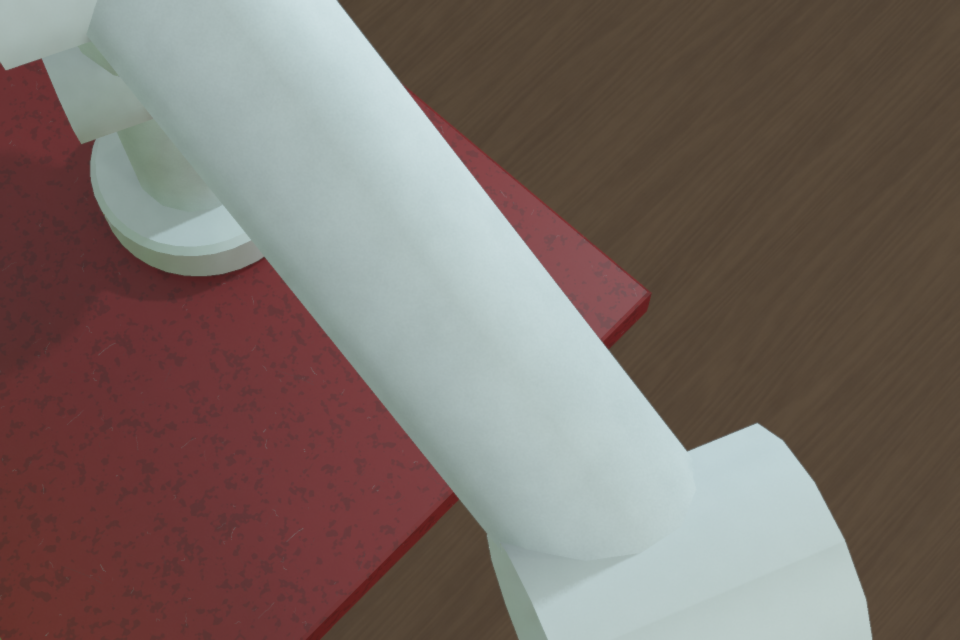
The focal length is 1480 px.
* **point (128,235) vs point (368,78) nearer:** point (368,78)
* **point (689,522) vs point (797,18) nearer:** point (689,522)
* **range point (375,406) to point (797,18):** 136.7 cm
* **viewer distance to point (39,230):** 86.9 cm
